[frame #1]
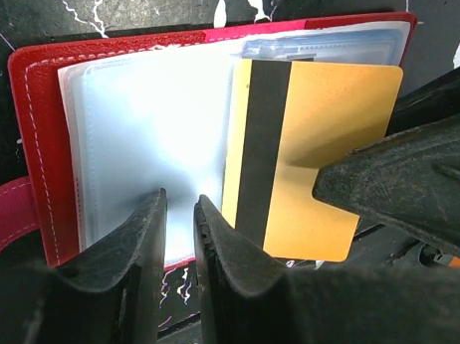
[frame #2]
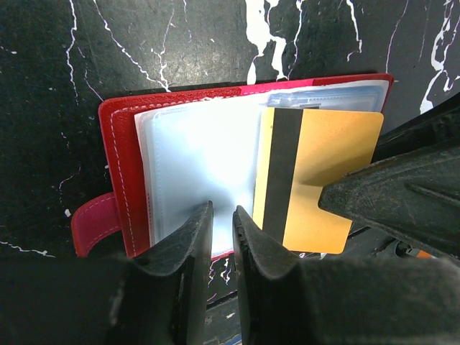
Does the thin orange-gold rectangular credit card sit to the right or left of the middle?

Right

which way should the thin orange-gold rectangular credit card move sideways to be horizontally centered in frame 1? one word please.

Left

